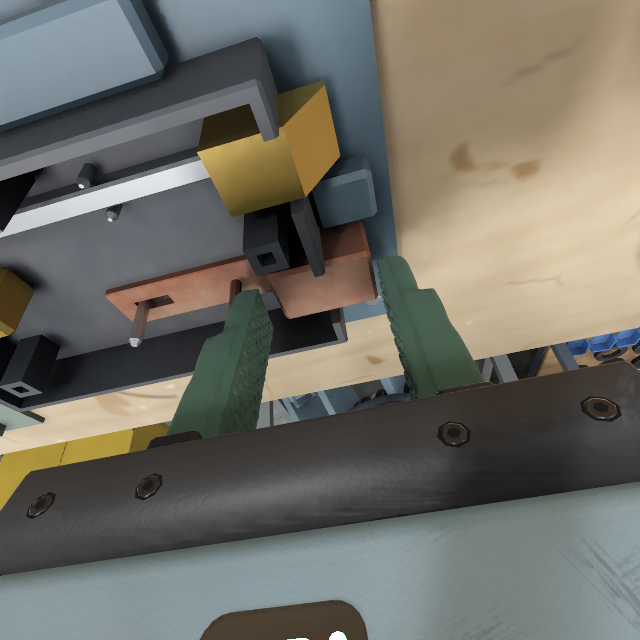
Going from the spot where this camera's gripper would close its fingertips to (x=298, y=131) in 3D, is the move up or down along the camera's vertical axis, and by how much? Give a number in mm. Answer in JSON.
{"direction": "up", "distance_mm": 42}

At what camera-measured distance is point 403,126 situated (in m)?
0.134

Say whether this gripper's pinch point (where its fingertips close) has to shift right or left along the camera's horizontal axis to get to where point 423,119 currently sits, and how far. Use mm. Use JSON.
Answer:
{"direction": "right", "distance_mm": 35}

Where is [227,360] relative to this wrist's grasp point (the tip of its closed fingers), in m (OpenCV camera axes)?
(-0.028, 0.022, -0.039)

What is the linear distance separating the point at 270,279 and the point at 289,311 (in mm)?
20

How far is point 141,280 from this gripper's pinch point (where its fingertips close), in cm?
7.9

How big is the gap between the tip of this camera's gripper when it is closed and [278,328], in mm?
37

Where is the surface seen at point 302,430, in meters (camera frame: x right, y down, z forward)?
(-0.003, 0.019, 0.066)

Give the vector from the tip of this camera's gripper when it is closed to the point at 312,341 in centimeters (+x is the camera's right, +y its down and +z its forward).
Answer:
(-0.4, 1.9, 1.8)

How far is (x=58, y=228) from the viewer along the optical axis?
140 mm

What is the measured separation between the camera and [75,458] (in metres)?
1.981

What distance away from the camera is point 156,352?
19.0 centimetres

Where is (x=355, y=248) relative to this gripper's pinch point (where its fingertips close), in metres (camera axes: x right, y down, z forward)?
(0.012, -0.016, -0.013)

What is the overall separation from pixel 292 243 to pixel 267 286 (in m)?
0.027

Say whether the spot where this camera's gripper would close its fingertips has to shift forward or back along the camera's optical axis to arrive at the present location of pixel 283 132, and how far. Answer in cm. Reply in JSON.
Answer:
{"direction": "back", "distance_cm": 5.2}

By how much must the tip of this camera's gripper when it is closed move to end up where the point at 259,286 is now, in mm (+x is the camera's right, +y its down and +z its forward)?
(-28, -5, 16)

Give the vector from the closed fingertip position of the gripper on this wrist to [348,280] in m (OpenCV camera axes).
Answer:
(0.010, -0.005, -0.005)

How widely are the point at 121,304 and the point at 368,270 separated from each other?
110 millimetres

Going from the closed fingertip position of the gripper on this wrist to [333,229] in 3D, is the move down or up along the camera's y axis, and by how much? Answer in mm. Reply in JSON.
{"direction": "up", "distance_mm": 25}

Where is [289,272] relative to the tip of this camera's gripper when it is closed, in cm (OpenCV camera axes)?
(-1.2, -0.8, -1.1)
